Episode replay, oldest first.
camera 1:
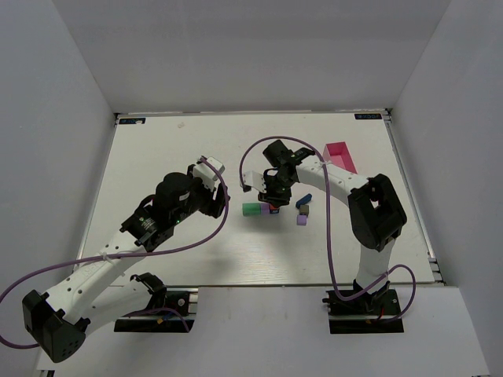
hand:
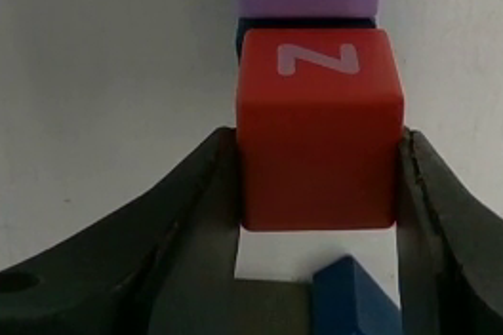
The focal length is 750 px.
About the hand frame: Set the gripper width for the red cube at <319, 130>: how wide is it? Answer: about 2.9 centimetres
